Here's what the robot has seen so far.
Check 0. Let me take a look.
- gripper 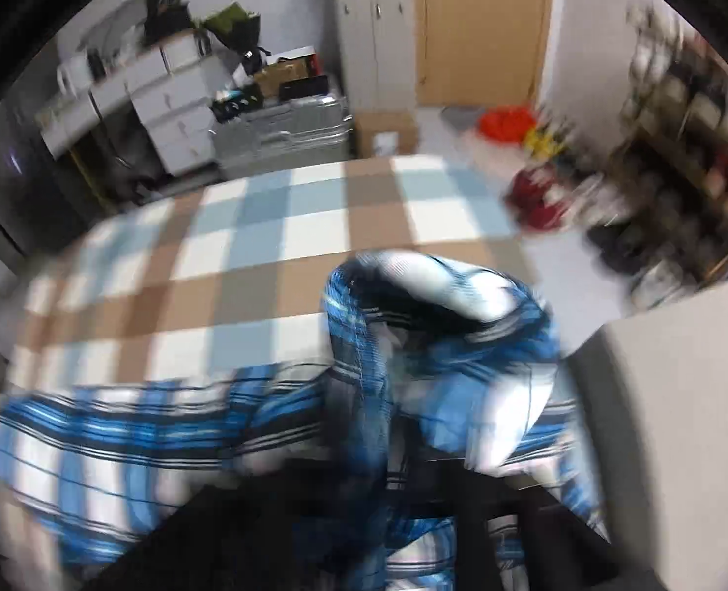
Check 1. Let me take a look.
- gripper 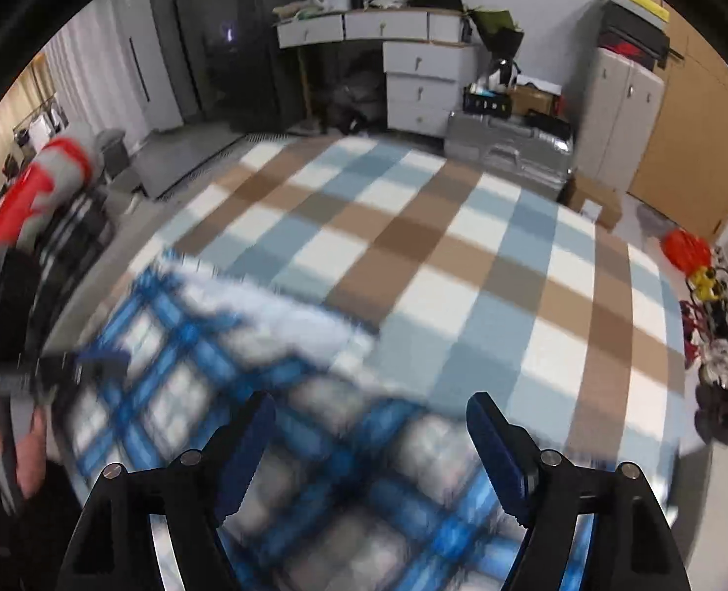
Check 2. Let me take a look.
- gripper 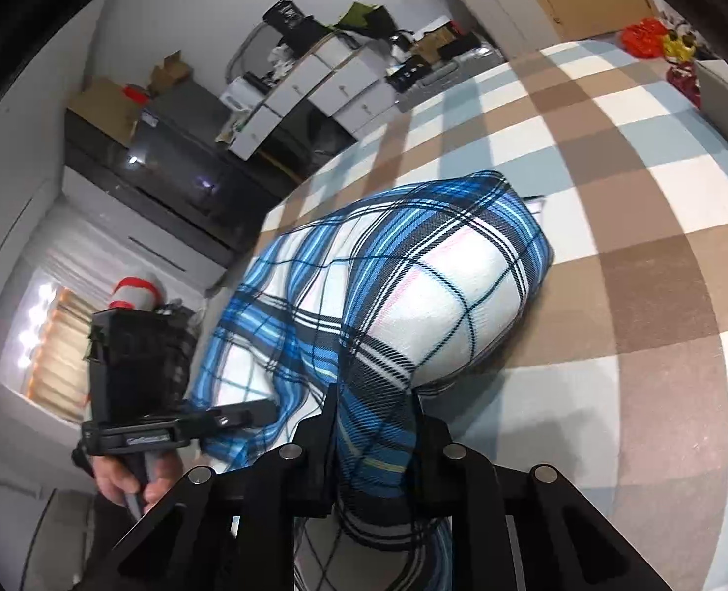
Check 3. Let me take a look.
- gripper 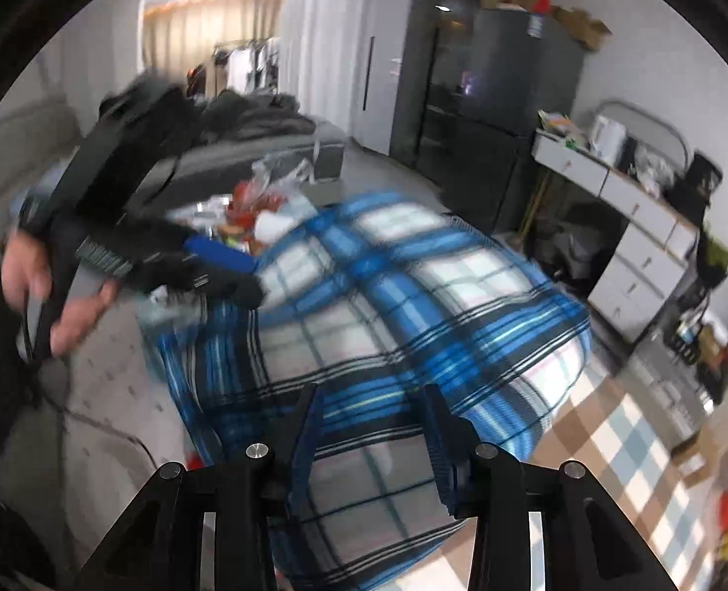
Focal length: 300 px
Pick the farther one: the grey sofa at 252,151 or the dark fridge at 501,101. The dark fridge.
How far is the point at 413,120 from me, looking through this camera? 180.9 centimeters.
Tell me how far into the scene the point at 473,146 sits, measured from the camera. 143.9 centimeters.
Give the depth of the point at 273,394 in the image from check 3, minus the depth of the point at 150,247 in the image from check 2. -220.5 centimeters.
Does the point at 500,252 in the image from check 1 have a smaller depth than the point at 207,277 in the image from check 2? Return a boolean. True
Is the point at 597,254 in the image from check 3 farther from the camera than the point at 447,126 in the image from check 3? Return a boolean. False
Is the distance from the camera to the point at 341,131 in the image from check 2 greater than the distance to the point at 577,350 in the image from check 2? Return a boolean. True
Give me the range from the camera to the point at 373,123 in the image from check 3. 216.5 centimeters.
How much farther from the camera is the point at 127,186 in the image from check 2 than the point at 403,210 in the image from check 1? 137.8 centimeters.
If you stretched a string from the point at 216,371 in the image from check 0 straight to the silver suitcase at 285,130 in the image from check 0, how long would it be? 86.6 centimeters.
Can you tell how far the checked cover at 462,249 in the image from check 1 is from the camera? 31.3 centimeters.
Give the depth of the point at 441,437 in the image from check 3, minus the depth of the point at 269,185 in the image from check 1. -32.8 centimeters.
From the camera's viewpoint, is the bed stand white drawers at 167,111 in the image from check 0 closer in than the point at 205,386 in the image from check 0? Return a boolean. False
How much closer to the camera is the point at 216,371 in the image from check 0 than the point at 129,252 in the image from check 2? 214.8 centimeters.
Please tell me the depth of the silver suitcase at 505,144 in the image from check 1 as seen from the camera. 85.6 centimeters.
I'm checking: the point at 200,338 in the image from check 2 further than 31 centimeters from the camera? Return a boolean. True
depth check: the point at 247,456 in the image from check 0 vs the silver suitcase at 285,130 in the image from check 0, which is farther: The silver suitcase at 285,130 in the image from check 0.
